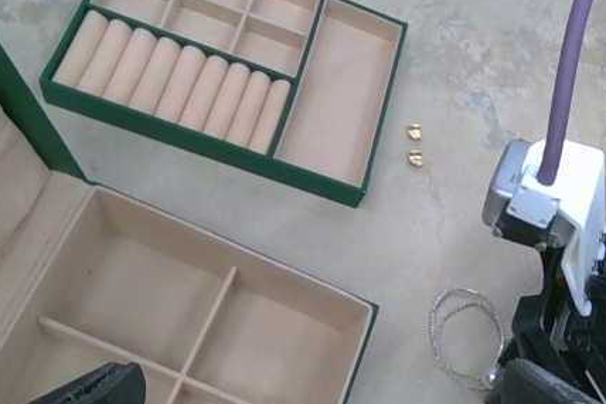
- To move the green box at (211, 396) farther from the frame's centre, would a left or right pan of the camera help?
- right
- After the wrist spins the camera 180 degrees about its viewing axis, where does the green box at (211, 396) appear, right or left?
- right
